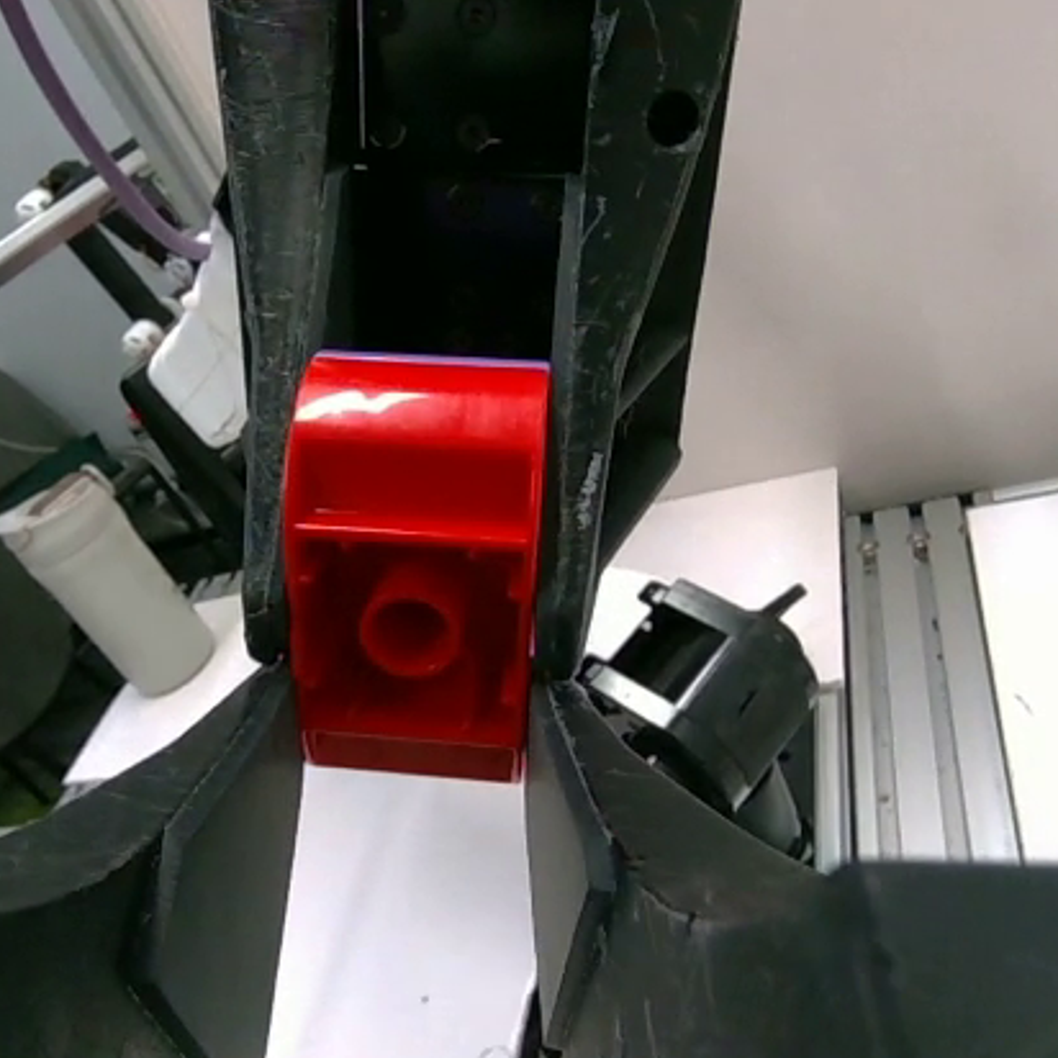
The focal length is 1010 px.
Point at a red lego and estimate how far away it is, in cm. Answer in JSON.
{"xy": [409, 576], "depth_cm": 12.8}
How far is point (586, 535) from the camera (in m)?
0.130
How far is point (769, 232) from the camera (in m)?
0.588
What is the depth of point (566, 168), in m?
0.172
